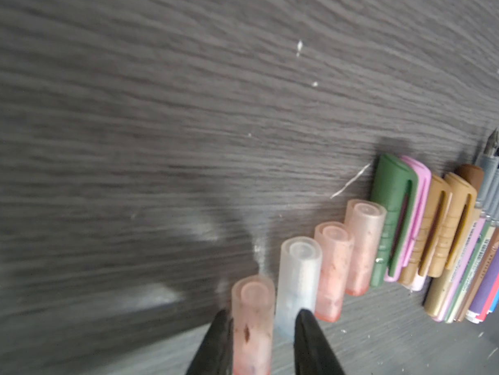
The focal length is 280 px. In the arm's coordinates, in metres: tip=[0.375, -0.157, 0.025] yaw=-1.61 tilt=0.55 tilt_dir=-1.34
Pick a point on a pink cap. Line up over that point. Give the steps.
Pink cap: at (252, 336)
Going straight down, the gripper lands at: (259, 329)
Offset right in the picture ~ -0.003 m
Offset up in the picture ~ -0.002 m
Picture right, in the arm's axes = (cos(yaw), sin(yaw)) = (cos(-1.61), sin(-1.61)) = (-0.039, -0.999)
Picture up, in the arm's axes = (-sin(yaw), cos(yaw)) = (0.999, -0.039)
Move = offset right * picture right + offset up * picture up = -0.003 * (-0.039, -0.999) + (-0.002) * (0.999, -0.039) = (-0.002, 0.003) m
New position = tip + move = (0.375, -0.157) + (-0.002, 0.003) = (0.373, -0.154) m
Distance to move = sqrt((-0.002)**2 + 0.003**2) = 0.004 m
Lined up before the move (within 0.02 m)? 0.004 < 0.02, so yes
